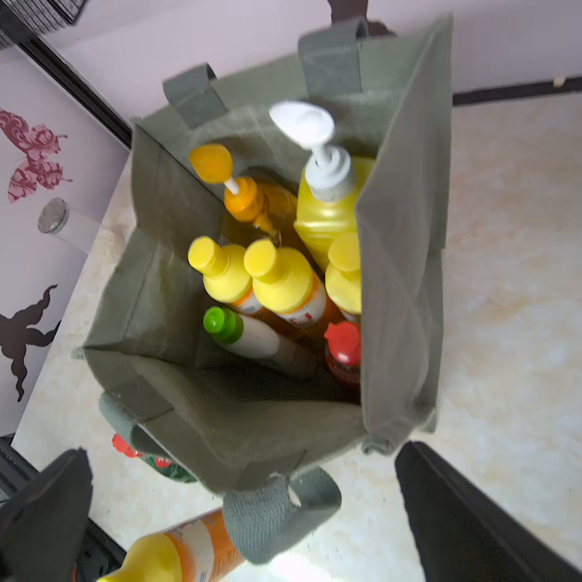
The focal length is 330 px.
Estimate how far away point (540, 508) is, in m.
0.304
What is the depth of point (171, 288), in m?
0.308
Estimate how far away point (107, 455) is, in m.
0.552
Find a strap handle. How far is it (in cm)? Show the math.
Position in the image: (268, 524)
Opposite edges: (272, 478), (294, 544)
Size in pixels = sqrt((294 - 272)**2 + (544 - 478)**2) = 70 px
True size ~ 3.3 cm
Depth = focal length * true size / size in pixels = 330 * 3.3 / 70 = 15.6 cm
